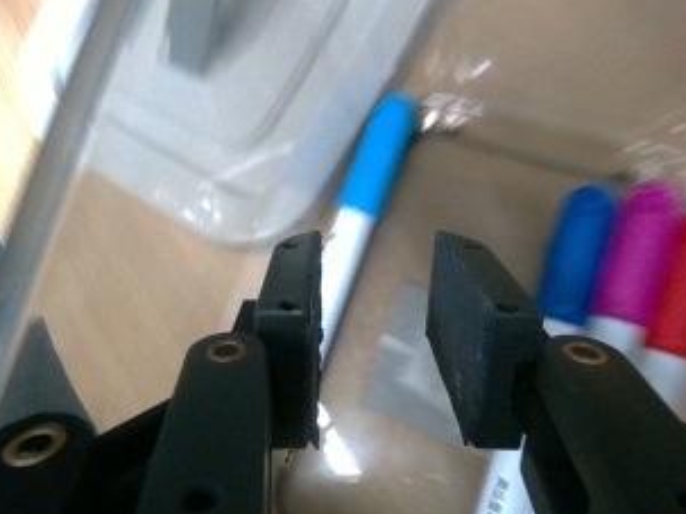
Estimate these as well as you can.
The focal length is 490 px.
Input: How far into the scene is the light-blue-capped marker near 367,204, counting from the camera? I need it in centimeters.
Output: 18.6cm
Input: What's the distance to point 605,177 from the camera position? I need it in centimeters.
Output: 18.3cm
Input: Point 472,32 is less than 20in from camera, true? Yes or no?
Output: yes
